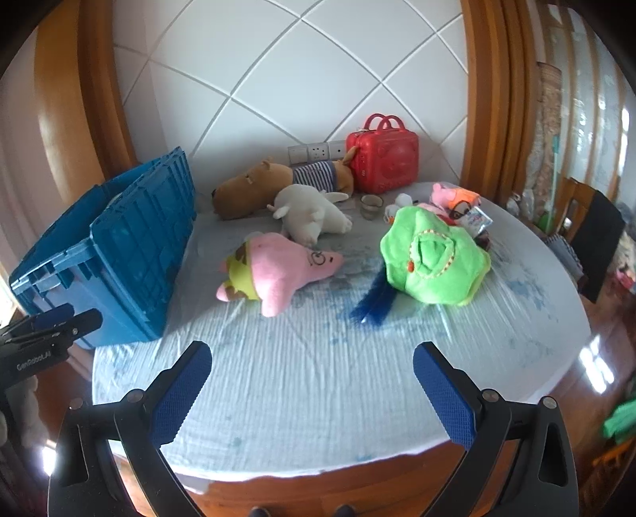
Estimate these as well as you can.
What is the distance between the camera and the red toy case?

0.76m

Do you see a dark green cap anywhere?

No

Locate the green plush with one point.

[432, 255]

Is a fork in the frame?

No

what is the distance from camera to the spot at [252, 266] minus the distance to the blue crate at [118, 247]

0.16m

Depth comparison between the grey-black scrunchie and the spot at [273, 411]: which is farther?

I'd need a view that shows the grey-black scrunchie, and this one doesn't.

